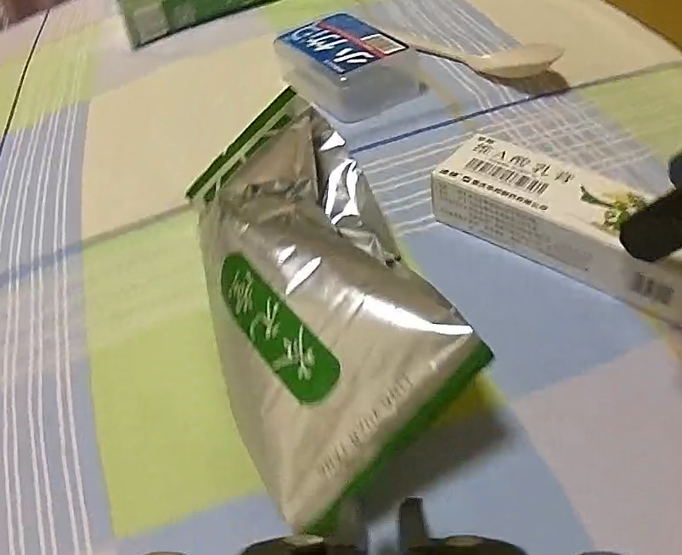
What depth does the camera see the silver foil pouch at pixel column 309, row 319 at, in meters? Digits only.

0.194

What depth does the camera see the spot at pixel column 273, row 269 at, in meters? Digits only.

0.207

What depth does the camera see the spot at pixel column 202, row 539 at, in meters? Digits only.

0.196

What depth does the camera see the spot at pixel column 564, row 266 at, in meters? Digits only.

0.248

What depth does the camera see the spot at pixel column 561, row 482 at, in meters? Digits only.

0.189

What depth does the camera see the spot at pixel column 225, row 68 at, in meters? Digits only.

0.421

